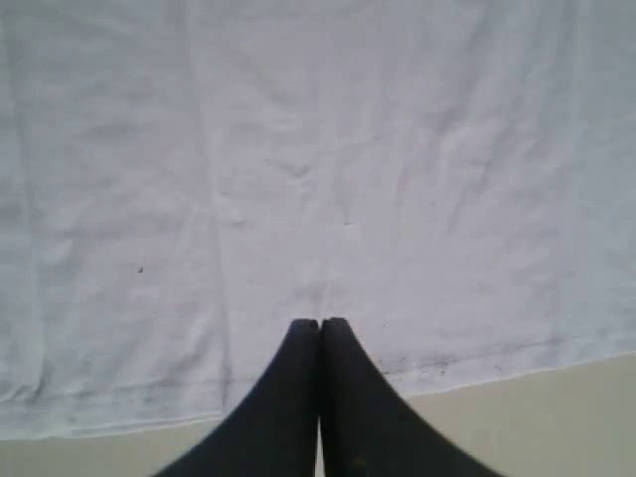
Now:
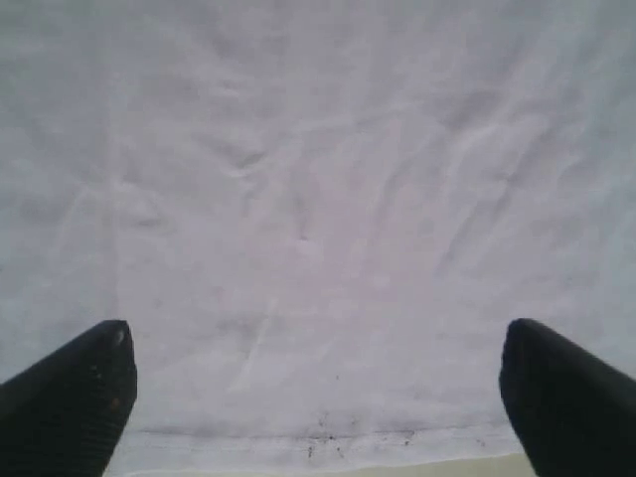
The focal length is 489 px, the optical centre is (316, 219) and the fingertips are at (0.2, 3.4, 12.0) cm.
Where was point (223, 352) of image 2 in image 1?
[300, 313]
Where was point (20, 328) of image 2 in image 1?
[159, 309]
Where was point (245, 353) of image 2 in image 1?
[316, 312]
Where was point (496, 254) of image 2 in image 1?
[483, 221]
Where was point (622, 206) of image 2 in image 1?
[567, 176]
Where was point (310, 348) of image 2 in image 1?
[361, 305]
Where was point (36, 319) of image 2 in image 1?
[170, 301]
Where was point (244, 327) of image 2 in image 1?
[314, 293]
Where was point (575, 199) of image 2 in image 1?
[533, 175]
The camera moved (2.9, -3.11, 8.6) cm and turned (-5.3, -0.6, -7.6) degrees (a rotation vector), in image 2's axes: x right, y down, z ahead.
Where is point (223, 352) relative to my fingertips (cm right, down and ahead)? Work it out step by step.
Same point in image 1: (300, 313)
Lens distortion: small
With the camera's turn undone = (300, 313) rotated by (5.3, 0.6, 7.6) degrees = (296, 264)
Parallax in y = 264 - 352 = -88 px
Pixels from centre = 264 - 219 = 45 px
Depth = (focal length * move down - pixels from centre * move ahead) / parallax = (489 * (-3.11) - 45 * 8.6) / (-88) = (-1520.79 - 387) / (-88) = -1907.79 / (-88) = 21.7 cm
Right of the camera = (x - centre x) * depth / focal length = (223 - 316) * 21.7 / 489 = -4.1 cm
Down from the camera = (y - centre y) * depth / focal length = (352 - 219) * 21.7 / 489 = 5.9 cm
From the fingertips = (right, down, depth) - fingertips = (-4.1, 5.9, 21.7) - (0.2, 3.4, 12.0) = (-4.3, 2.5, 9.7) cm
If I closed now, would that point be between the fingertips? no
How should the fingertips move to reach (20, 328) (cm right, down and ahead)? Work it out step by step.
Same point in image 1: (159, 309)
Lens distortion: small
With the camera's turn undone = (159, 309) rotated by (5.3, 0.6, 7.6) degrees = (159, 242)
Parallax in x = 159 - 20 = 139 px
Pixels from centre = 159 - 316 = -157 px
Depth = (focal length * move right - pixels from centre * move ahead) / parallax = (489 * 2.9 - (-157) * 8.6) / 139 = (1418.1 - (-1350.2)) / 139 = 2768.3 / 139 = 19.9 cm
Right of the camera: about -11.9 cm
Down from the camera: about 4.4 cm
From the fingertips = (right, down, depth) - fingertips = (-11.9, 4.4, 19.9) - (0.2, 3.4, 12.0) = (-12.1, 1.0, 7.9) cm
If I closed now, would that point be between the fingertips? no
